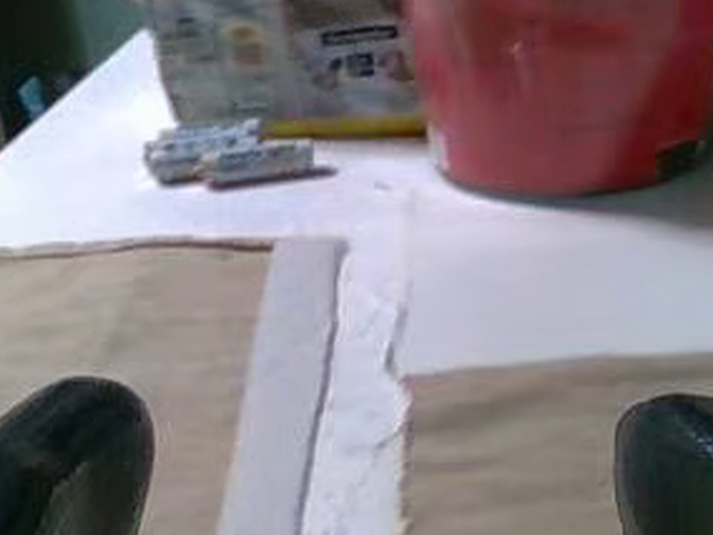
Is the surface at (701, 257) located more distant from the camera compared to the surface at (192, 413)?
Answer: Yes.
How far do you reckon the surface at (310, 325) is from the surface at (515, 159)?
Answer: 10.5cm.
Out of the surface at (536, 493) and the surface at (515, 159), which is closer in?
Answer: The surface at (536, 493).
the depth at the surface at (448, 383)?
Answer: 24.9cm.
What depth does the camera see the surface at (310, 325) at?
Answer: 28.4cm.
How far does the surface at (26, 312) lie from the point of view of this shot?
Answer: 31.1cm.
